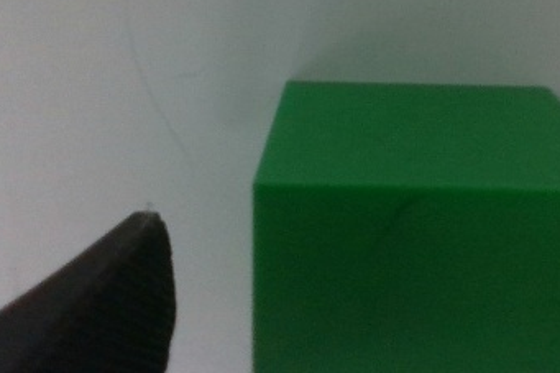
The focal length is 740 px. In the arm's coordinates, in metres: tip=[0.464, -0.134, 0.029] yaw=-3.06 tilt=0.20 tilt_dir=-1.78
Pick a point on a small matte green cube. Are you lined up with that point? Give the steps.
Small matte green cube: at (449, 225)
Spot straight below the gripper: (393, 281)
Offset right in the picture ~ 0.005 m
Offset up in the picture ~ 0.018 m
Picture right, in the arm's axes = (cos(yaw), sin(yaw)) = (cos(-3.06), sin(-3.06)) = (-0.997, -0.082)
Picture up, in the arm's axes = (-sin(yaw), cos(yaw)) = (0.082, -0.997)
Move = offset right * picture right + offset up * picture up = 0.005 * (-0.997, -0.082) + 0.018 * (0.082, -0.997) = (-0.004, -0.018) m
Target = tip + move = (0.464, -0.134) + (-0.004, -0.018) = (0.460, -0.152) m
Distance to move = sqrt((-0.004)**2 + (-0.018)**2) = 0.018 m
Lined up (within 0.02 m)? 0.018 < 0.02, so yes
